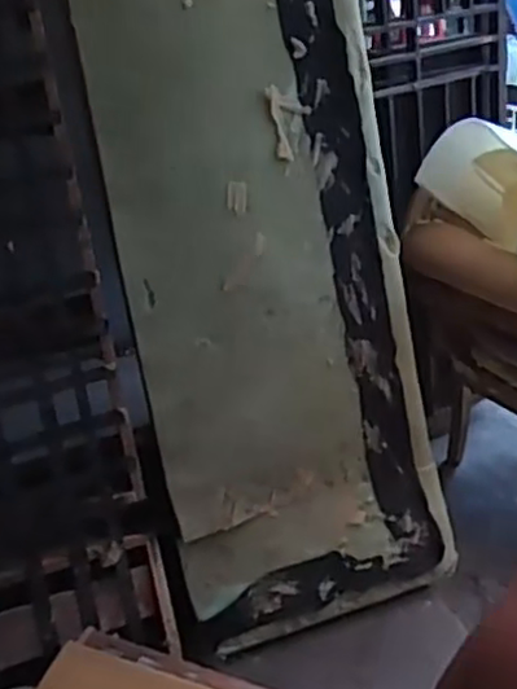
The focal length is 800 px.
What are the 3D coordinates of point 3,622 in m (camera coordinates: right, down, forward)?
(-0.457, 0.494, 1.496)

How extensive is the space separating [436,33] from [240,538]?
1.31 meters

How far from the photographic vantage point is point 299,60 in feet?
4.91

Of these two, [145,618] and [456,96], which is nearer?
[145,618]

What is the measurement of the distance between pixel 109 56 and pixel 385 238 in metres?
0.64

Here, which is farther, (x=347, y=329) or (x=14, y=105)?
(x=347, y=329)

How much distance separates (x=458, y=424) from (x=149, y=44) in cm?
135.2

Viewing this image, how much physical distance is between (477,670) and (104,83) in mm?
1375

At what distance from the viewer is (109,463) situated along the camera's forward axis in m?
1.55

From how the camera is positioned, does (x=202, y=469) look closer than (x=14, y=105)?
No

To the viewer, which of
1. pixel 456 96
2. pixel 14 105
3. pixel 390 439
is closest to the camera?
pixel 14 105

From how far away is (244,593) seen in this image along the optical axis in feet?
5.20

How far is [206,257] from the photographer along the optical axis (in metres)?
1.51

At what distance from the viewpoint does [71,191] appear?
146.0 centimetres

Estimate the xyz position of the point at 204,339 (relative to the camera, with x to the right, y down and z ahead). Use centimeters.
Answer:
(-10.4, -1.1, 154.7)

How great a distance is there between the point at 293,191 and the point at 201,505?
637 millimetres

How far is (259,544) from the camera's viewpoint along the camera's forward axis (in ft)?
5.28

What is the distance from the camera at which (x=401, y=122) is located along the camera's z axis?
1.98 meters

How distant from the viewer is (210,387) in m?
1.57

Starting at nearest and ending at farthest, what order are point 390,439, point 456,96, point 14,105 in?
point 14,105, point 390,439, point 456,96

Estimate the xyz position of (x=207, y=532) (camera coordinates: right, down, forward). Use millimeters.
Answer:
(-97, 361, 1592)

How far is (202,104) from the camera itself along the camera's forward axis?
1462 mm

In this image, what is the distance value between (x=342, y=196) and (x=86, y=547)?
829 mm
